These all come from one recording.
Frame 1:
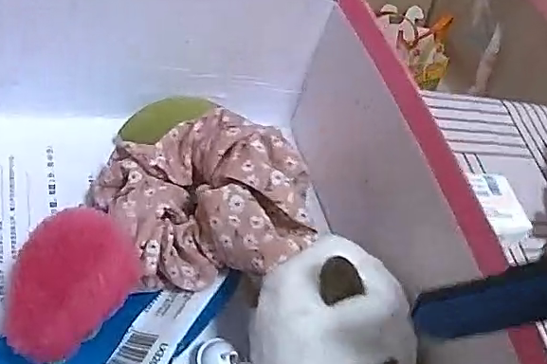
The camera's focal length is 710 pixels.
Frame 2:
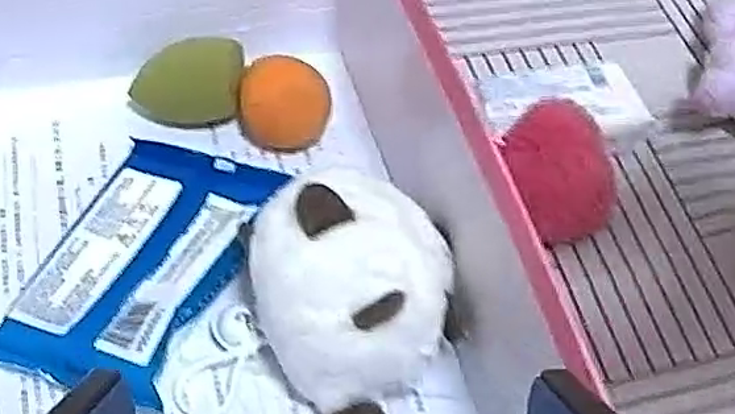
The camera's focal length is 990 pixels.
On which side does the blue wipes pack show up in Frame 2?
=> left
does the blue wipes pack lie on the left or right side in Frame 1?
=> left
